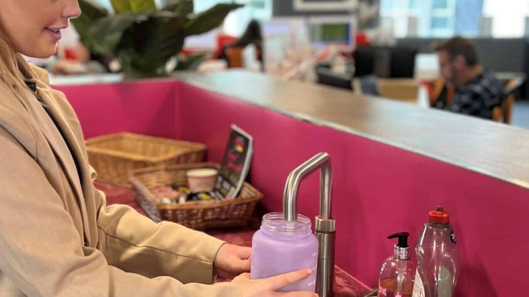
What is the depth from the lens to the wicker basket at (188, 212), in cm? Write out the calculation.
Edge pixels: (136, 201), (261, 193)
Real size parallel to the image plane ≈ 32.9 cm
Size in the image = √((261 - 136)² + (201 - 193)²) = 125 px
Focal length ≈ 640 px
Distance from the camera = focal length · real size / size in the image = 640 · 32.9 / 125 = 168.4 cm
